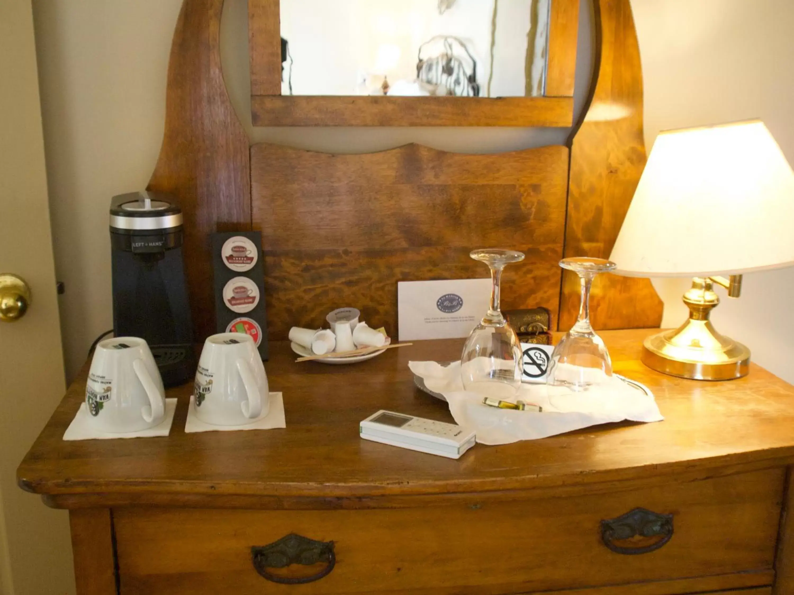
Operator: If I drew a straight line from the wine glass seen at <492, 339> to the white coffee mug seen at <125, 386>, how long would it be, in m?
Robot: Roughly 0.44 meters.
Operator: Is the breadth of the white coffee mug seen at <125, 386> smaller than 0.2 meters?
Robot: Yes.
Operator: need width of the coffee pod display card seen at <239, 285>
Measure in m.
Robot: Close to 0.07 meters.
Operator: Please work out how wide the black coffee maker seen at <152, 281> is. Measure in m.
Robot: About 0.09 meters, judging by the image.
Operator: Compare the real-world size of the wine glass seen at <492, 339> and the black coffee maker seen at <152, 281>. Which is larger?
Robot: The black coffee maker, at its longest.
